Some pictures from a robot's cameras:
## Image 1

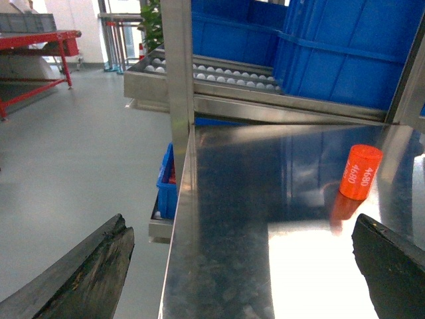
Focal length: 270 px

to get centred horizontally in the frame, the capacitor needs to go left.
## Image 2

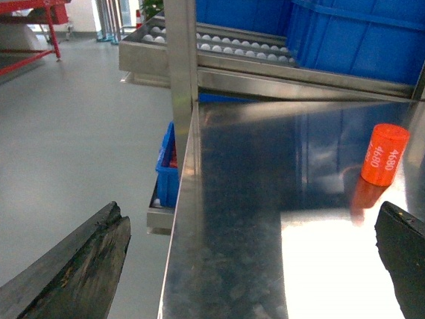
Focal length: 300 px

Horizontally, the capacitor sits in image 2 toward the right.
